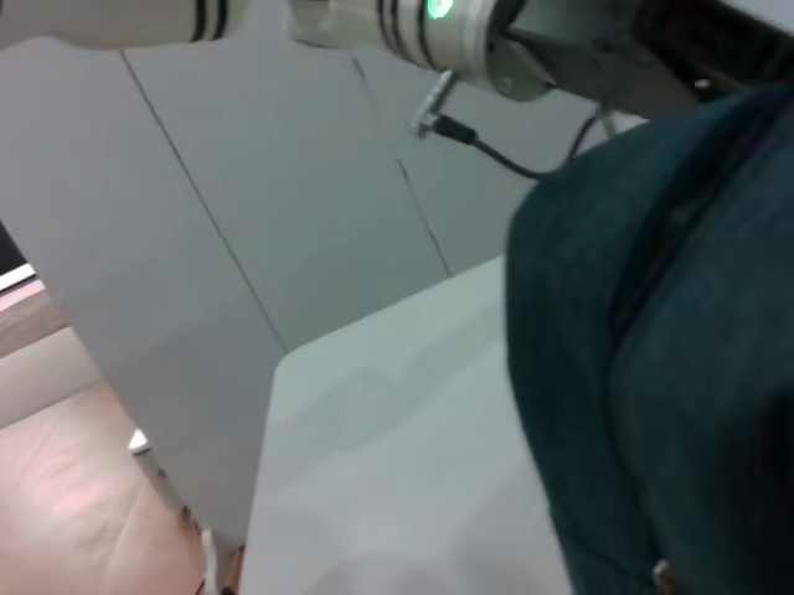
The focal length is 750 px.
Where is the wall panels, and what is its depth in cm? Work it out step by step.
Position in the image: (248, 223)
Endpoints: (207, 204), (374, 121)
Span in pixels = sqrt((374 - 207)^2 + (204 - 121)^2) = 186 px
Real span ≈ 31.7 cm
Depth = focal length * real span / span in pixels = 750 * 31.7 / 186 = 127.8 cm
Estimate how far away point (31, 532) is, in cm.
248.6
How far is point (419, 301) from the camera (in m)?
0.643
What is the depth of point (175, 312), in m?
1.378
